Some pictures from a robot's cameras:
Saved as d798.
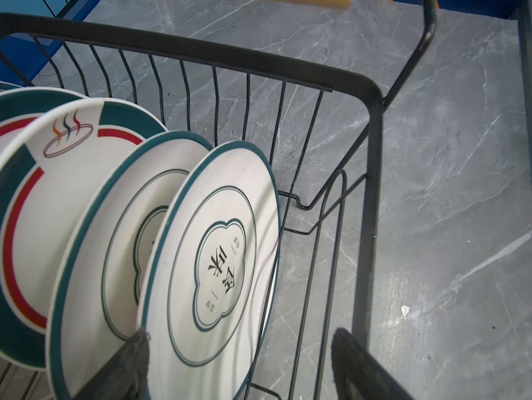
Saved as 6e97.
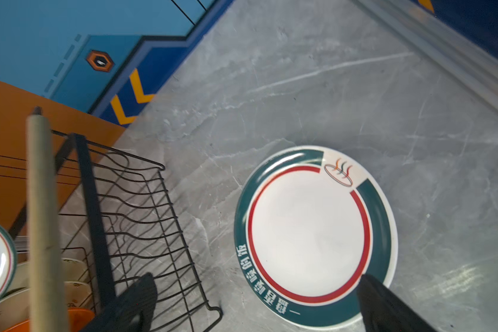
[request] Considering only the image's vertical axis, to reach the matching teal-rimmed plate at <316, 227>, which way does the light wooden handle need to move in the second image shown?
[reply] up
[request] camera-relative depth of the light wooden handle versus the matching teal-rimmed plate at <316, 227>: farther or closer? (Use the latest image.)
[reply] closer
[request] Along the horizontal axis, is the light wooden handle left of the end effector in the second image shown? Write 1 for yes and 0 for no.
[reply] 1
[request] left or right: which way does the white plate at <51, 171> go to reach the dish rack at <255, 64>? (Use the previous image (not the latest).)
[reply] right
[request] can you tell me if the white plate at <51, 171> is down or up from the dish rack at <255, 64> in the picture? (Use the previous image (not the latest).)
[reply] down
